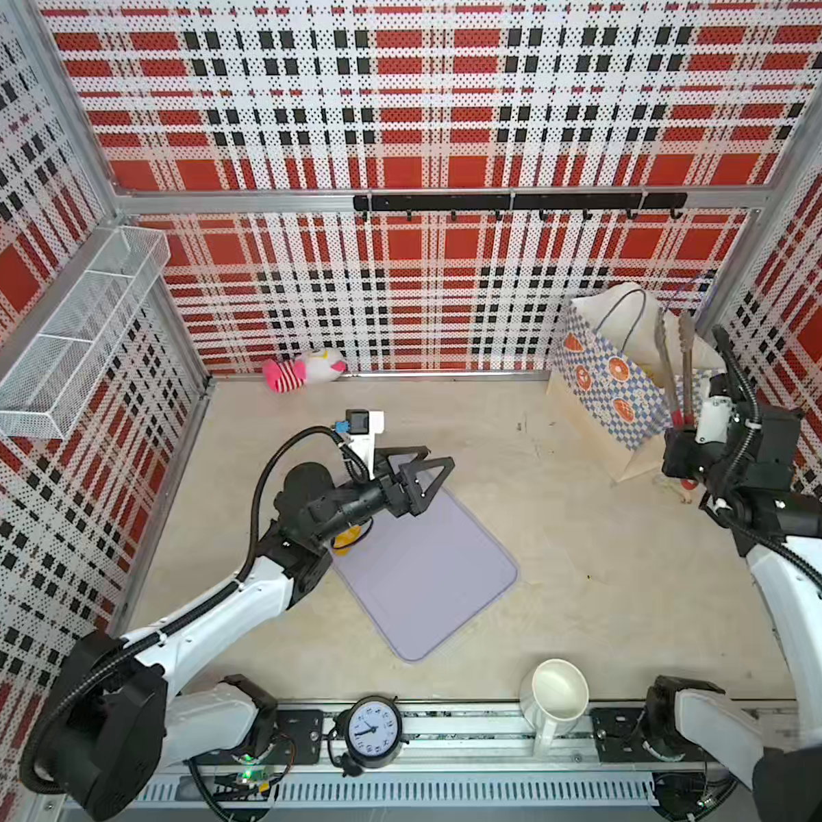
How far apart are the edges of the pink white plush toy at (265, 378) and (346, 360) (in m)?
0.188
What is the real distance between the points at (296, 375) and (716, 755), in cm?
98.9
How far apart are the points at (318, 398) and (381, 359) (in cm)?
19.0
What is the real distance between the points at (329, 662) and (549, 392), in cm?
74.4
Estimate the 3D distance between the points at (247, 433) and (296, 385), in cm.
15.6
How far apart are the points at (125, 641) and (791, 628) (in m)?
0.598
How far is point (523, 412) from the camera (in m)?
1.169
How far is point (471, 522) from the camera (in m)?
0.971
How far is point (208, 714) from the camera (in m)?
0.556
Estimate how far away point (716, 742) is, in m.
0.558
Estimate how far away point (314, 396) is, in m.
1.204
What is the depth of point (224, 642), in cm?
50.7
